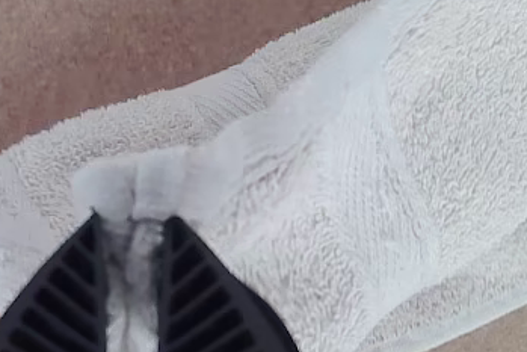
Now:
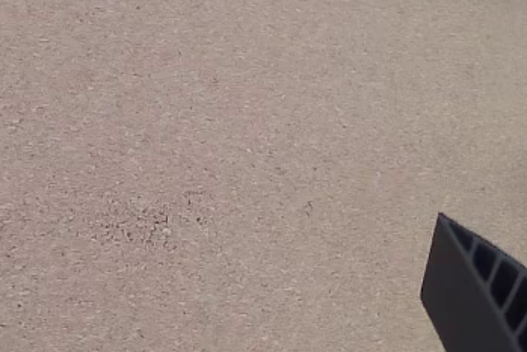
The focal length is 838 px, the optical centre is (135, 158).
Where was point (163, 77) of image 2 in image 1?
out of view
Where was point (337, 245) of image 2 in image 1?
[102, 17]
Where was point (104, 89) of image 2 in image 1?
out of view
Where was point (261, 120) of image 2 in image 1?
out of view
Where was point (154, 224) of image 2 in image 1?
out of view
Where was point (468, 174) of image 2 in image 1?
out of view
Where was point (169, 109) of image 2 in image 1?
out of view
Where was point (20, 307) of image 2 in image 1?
out of view
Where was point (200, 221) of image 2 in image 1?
out of view
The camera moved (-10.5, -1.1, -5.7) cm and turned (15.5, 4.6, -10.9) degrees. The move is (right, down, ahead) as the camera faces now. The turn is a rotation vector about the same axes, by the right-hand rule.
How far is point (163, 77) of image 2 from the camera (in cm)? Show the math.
In image 1: out of view, so can't triangulate
Depth ≈ 31.6 cm
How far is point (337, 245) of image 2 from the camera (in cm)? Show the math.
In image 1: (102, 17)
Lens distortion: too large to triangulate
Depth ≈ 30.6 cm
